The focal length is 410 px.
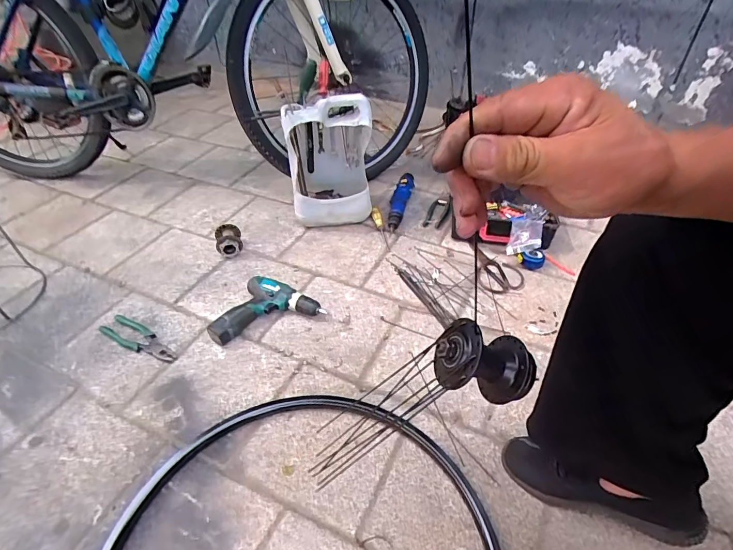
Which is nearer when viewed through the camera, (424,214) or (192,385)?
(192,385)

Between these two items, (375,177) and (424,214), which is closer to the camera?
(424,214)

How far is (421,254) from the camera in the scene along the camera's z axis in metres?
1.132

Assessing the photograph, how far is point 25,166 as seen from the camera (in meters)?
1.329

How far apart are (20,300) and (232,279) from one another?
0.475 metres

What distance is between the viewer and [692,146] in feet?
0.867

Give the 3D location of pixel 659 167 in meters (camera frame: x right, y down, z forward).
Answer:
(0.169, -0.062, 0.239)

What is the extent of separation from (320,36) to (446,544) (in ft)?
3.804

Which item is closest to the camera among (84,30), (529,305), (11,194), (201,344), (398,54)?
(201,344)

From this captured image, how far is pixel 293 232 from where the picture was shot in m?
1.185

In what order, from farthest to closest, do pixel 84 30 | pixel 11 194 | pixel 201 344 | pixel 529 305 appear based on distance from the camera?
1. pixel 11 194
2. pixel 84 30
3. pixel 529 305
4. pixel 201 344

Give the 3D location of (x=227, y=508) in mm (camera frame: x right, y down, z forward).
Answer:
(-220, 369, 655)

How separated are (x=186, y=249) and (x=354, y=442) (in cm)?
71.6

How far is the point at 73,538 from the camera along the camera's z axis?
623mm

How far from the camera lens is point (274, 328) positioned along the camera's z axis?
0.931m

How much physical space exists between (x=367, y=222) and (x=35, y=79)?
104.1 cm

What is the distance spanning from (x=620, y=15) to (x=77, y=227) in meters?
1.853

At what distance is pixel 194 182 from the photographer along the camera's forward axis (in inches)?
54.23

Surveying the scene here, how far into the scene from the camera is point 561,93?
9.52 inches

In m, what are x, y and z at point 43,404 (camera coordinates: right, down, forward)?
(-0.619, 0.248, 0.795)

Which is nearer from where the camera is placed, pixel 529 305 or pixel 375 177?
pixel 529 305

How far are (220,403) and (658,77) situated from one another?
1684mm

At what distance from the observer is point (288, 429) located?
0.757 m
